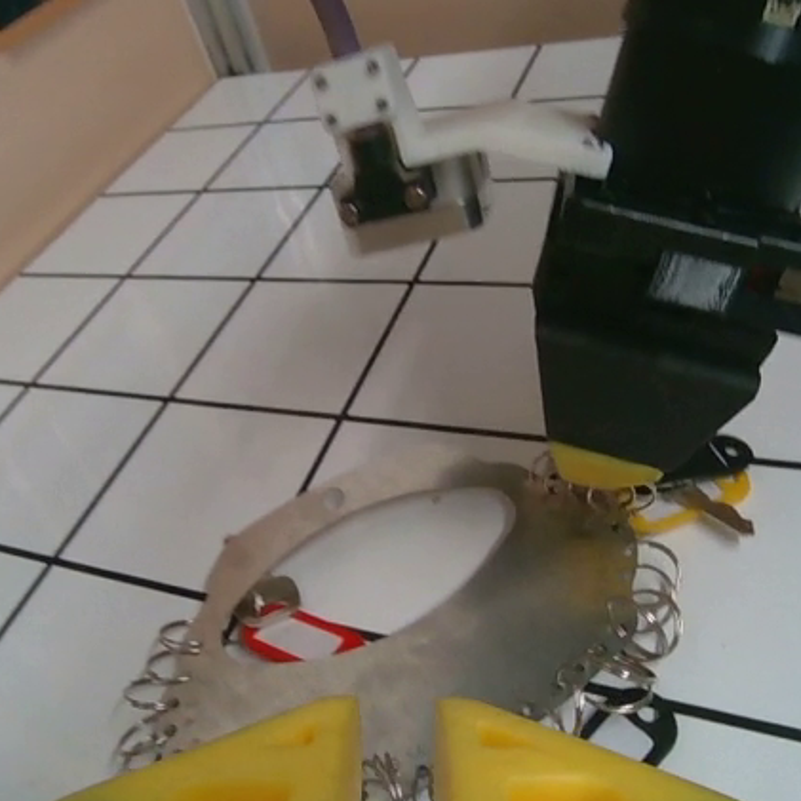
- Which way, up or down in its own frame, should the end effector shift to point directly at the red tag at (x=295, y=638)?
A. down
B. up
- A
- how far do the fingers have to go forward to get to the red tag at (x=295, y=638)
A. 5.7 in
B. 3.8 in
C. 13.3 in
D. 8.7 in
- A
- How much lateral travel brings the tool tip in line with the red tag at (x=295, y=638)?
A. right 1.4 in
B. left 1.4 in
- B
